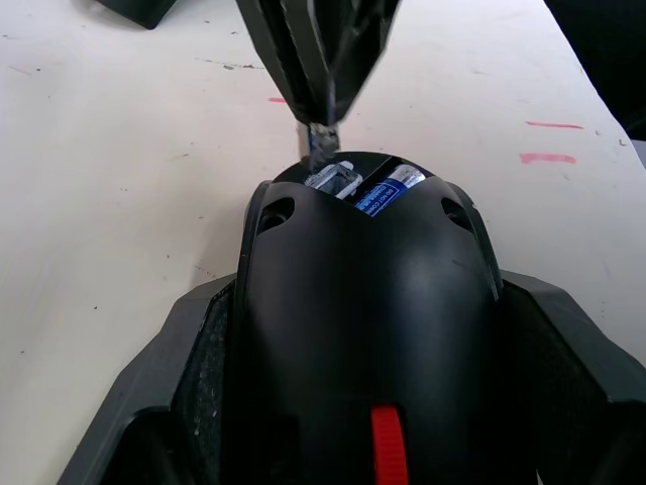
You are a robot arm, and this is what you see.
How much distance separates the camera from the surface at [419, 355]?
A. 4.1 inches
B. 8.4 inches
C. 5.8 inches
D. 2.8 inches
D
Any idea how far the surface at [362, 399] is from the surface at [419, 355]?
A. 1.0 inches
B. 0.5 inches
B
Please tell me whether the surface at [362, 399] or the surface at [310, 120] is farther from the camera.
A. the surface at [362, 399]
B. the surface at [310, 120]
B
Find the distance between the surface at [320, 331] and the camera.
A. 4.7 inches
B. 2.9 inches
B
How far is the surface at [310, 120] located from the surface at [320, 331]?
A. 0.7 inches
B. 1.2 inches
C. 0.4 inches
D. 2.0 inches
D
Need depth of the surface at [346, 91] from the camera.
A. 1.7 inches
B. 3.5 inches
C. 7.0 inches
B
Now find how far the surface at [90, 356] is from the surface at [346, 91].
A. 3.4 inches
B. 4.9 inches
A
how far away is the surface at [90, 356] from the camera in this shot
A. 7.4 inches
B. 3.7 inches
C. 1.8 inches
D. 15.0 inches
B
